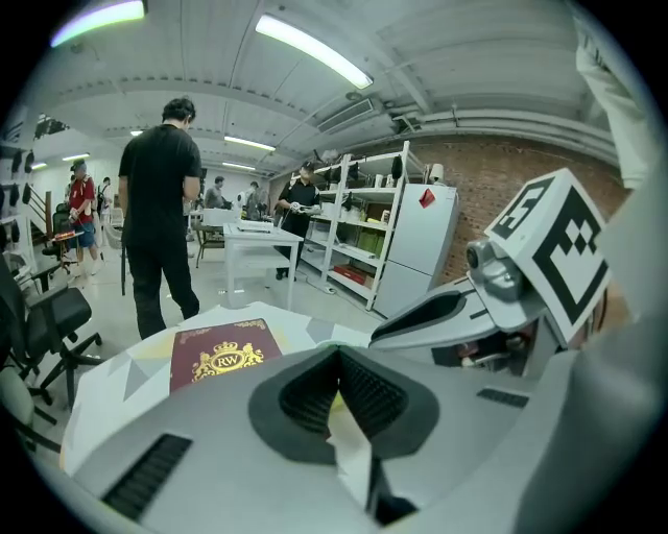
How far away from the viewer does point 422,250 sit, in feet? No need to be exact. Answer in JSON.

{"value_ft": 5}

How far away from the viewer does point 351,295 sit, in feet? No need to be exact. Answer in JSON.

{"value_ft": 7}

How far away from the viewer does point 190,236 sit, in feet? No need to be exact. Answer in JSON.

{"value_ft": 11}

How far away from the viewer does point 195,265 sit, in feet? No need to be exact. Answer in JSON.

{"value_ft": 7}

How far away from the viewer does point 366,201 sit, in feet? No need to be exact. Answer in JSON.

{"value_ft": 8}

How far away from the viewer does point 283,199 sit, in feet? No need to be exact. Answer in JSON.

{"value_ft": 6}

